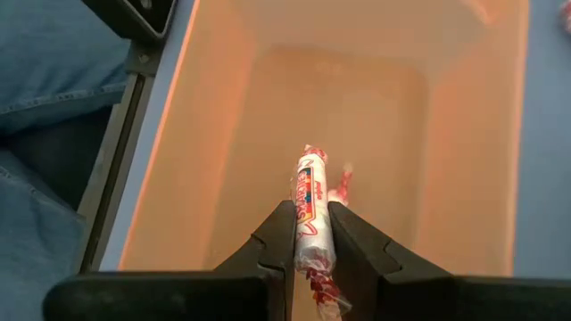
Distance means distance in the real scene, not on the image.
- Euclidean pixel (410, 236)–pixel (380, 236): 9 cm
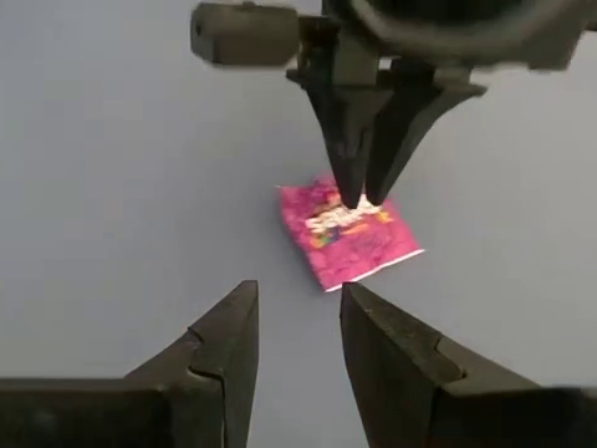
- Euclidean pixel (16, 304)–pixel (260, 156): 16 cm
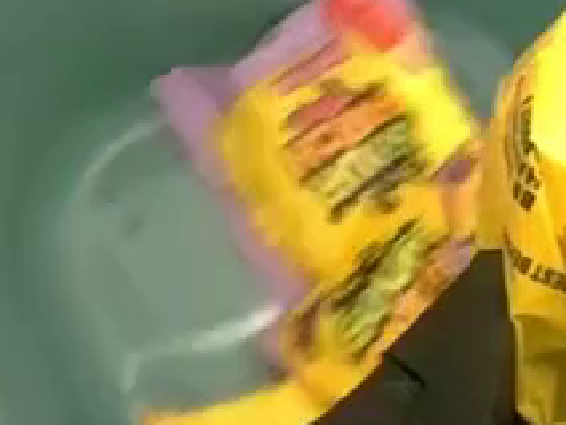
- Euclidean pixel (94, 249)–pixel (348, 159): 7 cm
